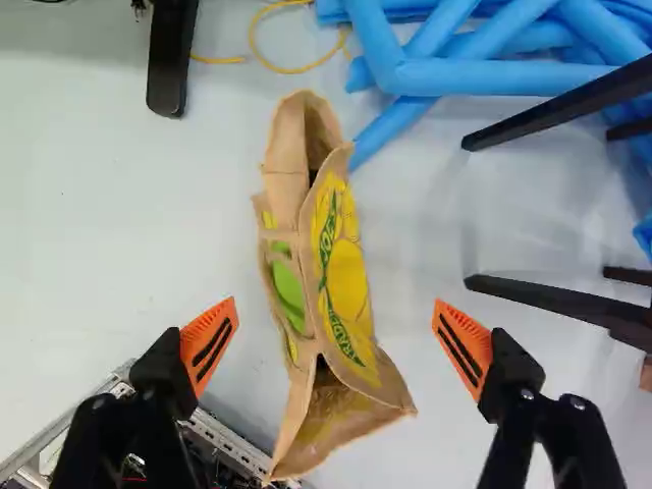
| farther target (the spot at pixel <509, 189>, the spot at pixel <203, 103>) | the spot at pixel <509, 189> |
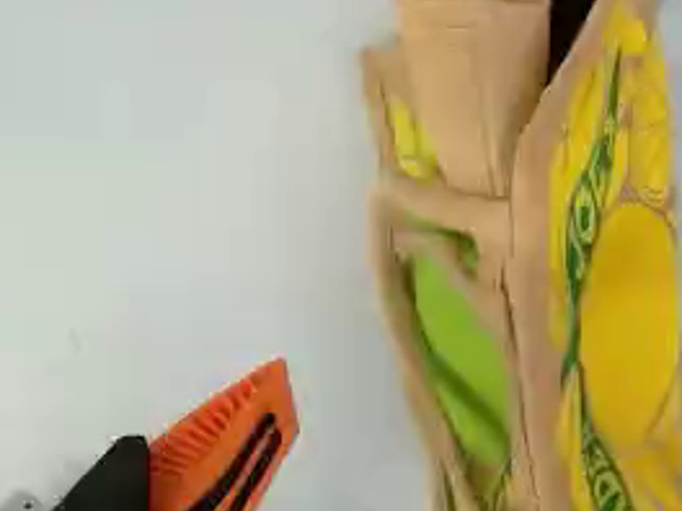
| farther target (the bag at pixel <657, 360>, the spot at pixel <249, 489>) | the bag at pixel <657, 360> |
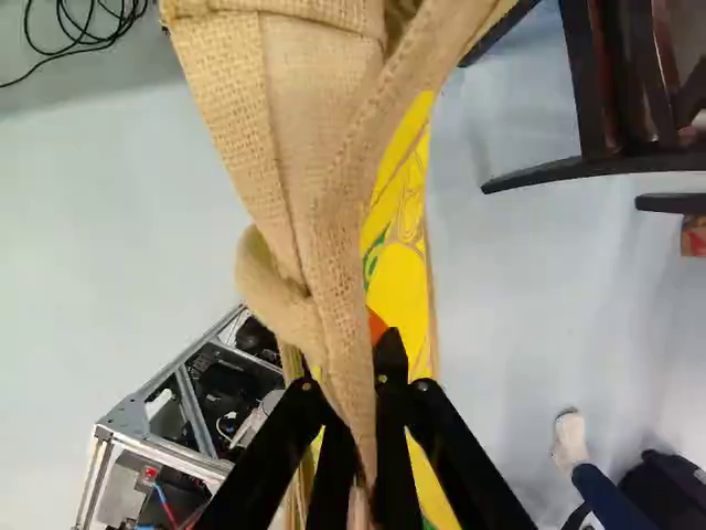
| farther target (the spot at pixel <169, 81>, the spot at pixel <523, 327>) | the spot at pixel <523, 327> |
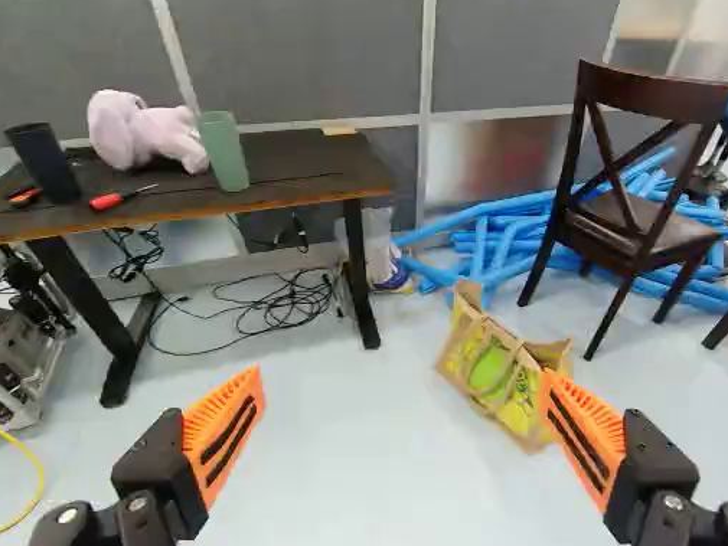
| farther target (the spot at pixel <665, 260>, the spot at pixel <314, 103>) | the spot at pixel <314, 103> |
